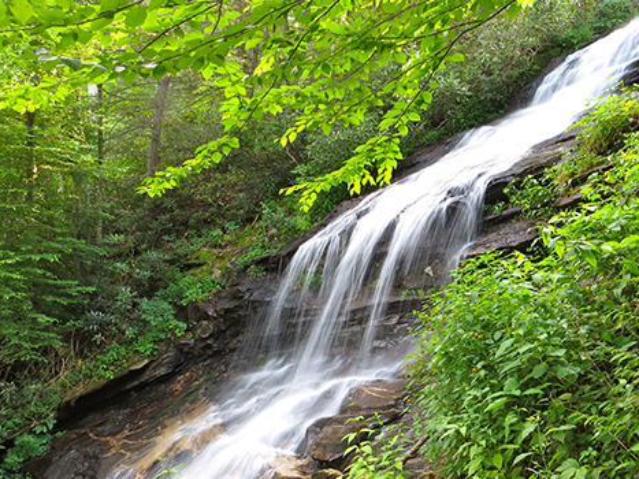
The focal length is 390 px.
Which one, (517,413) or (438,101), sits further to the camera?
(438,101)

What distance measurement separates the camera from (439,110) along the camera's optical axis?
10.5 metres

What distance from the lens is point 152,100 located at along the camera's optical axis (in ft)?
40.0

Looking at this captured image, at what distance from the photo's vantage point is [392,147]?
247 centimetres

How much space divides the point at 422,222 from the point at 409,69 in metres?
4.66

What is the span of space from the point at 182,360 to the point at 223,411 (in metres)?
2.00

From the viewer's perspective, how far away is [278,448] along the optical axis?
15.7 ft

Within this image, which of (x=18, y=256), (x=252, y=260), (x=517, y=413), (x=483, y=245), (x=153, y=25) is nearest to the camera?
(x=153, y=25)

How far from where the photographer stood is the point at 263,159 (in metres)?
12.2

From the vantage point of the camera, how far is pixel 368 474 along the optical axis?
8.03 ft

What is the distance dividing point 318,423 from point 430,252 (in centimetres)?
301

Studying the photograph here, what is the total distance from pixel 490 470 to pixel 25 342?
23.6ft

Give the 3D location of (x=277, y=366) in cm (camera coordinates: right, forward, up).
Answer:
(-72, 697, -221)

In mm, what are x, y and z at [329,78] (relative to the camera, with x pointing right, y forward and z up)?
(51, 1864, 758)

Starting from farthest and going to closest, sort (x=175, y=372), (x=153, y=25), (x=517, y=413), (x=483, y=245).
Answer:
1. (x=175, y=372)
2. (x=483, y=245)
3. (x=517, y=413)
4. (x=153, y=25)

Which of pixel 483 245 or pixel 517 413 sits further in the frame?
pixel 483 245

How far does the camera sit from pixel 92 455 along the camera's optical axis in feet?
19.0

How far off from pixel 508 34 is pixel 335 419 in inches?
427

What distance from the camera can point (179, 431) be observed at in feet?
19.2

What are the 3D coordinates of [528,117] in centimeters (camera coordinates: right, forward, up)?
(497, 899, 290)

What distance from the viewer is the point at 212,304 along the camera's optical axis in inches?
332

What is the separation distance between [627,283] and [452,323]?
112 cm

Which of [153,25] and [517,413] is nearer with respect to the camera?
[153,25]
